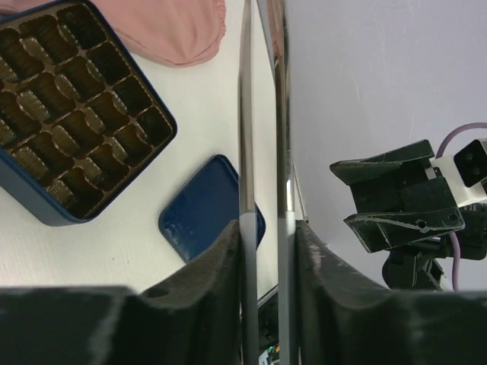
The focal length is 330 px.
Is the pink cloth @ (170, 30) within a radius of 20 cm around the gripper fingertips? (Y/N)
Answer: N
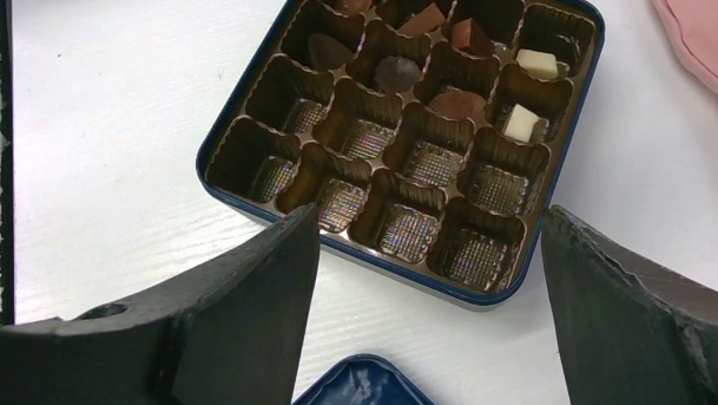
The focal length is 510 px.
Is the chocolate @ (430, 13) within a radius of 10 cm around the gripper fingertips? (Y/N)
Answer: N
